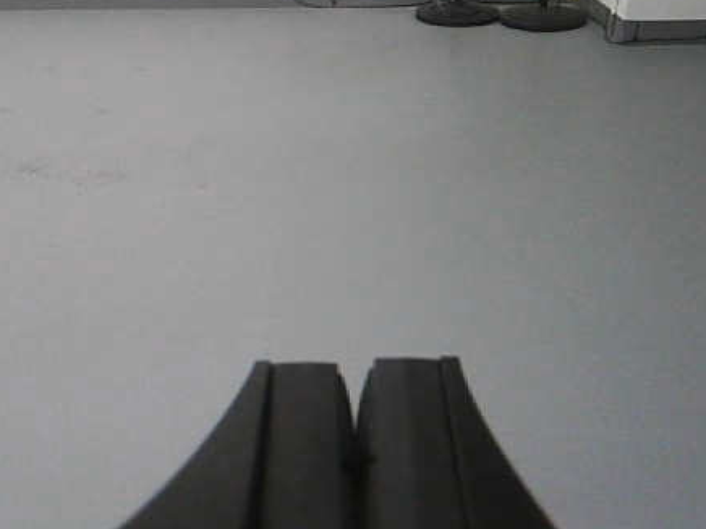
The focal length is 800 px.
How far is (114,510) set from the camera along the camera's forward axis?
1.24 metres

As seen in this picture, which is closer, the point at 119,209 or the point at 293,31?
the point at 119,209

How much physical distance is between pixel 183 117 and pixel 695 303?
1.68 m

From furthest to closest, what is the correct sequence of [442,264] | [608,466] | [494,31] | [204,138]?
[494,31] > [204,138] > [442,264] > [608,466]

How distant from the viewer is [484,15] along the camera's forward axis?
3.58m

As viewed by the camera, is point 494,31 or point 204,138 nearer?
point 204,138

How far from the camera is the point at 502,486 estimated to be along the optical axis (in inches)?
4.49

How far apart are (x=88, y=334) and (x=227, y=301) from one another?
282 millimetres

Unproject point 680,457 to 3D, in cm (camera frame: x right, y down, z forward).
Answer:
(52.6, 30.8, 131.9)

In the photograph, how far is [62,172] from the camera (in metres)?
2.27

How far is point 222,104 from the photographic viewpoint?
272.3 centimetres

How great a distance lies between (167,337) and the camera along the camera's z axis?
5.261 feet

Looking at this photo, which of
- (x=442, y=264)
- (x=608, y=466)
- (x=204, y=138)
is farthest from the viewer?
(x=204, y=138)

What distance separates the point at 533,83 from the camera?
9.390 feet

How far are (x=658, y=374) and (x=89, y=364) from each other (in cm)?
105.4

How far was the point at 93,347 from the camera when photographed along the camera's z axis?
62.19 inches

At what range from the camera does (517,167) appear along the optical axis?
7.409ft

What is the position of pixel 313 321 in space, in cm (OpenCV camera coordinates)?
(-8.1, 11.5, 164.1)

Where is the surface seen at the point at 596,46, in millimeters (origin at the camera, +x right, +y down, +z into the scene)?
(991, -891, 3224)

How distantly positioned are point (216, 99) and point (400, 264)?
4.122 ft

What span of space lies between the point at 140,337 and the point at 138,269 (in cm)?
25.9

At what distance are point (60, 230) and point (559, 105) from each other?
1.63 m
